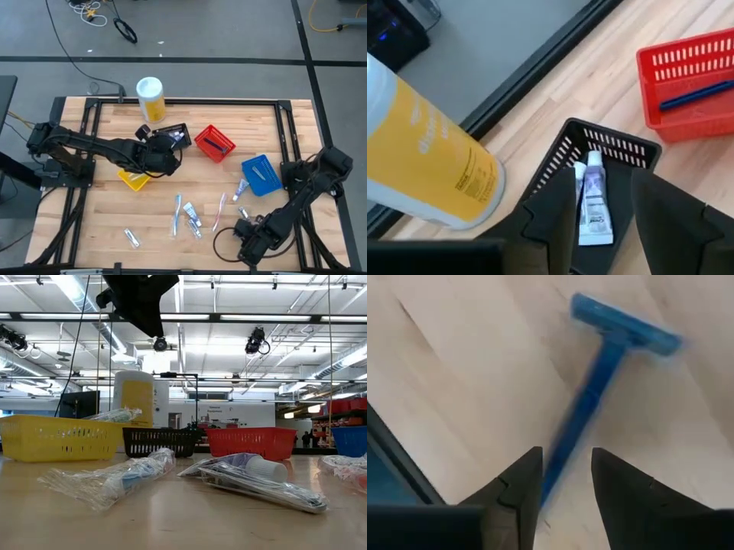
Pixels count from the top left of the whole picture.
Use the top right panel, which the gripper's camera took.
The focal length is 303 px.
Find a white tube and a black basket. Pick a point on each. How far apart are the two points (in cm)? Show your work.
White tube: at (594, 205), depth ≈ 31.9 cm
Black basket: at (620, 190), depth ≈ 33.6 cm
Difference across the image ≈ 3.2 cm
Depth difference = 33.6 − 31.9 = 1.7 cm
Total distance = √(difference across the image² + depth difference²) = √(3.2² + 1.7²) = 3.6 cm
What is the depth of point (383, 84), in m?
0.238
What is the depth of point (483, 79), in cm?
185.3
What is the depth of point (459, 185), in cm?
31.7
